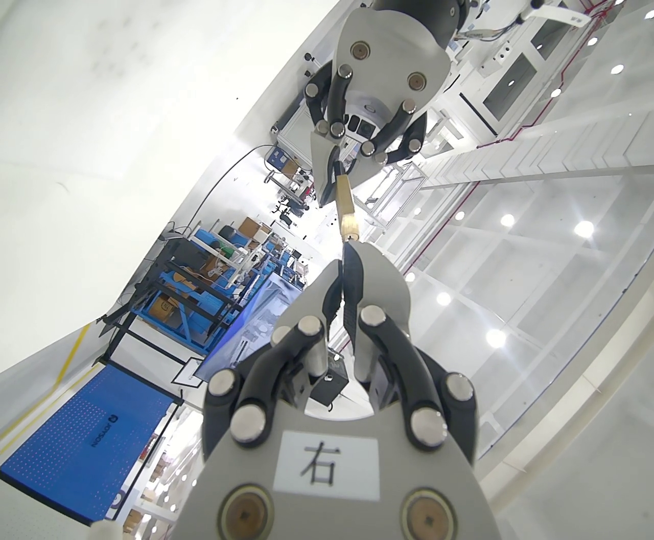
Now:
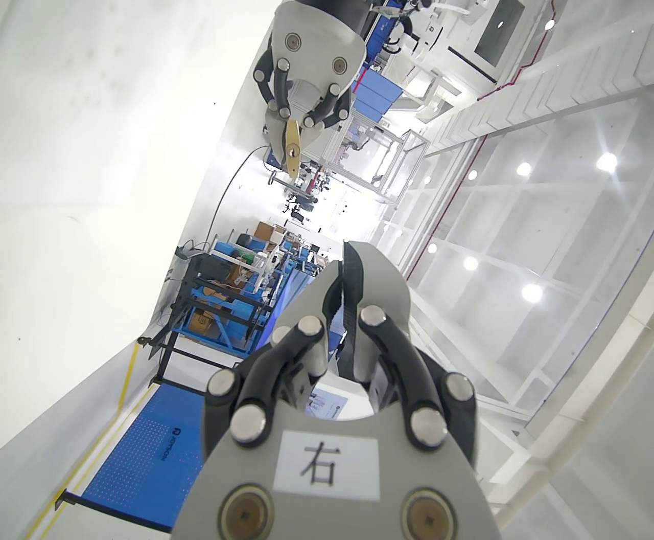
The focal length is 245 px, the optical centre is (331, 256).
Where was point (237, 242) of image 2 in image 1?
[219, 233]
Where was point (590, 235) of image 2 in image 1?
[557, 294]
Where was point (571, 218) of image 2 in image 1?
[543, 275]
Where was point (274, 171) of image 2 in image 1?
[272, 170]
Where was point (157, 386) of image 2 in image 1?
[102, 367]
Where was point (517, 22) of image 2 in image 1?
[527, 84]
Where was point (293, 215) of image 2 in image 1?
[282, 217]
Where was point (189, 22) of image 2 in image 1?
[235, 13]
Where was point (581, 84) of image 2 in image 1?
[574, 153]
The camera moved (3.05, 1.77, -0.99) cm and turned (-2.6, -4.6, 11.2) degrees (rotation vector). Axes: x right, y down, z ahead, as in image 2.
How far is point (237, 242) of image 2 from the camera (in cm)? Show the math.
Match in image 1: (219, 233)
Lens distortion: small
With the camera's turn undone = (219, 233) rotated by (2.6, 4.6, -11.2) degrees = (238, 242)
Disparity in x = 238 - 237 = 1 px, too small to triangulate
Estimated depth ~ 412.7 cm
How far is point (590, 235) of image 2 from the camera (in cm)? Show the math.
Match in image 1: (557, 294)
Lens distortion: too large to triangulate
Estimated depth ~ 274.1 cm
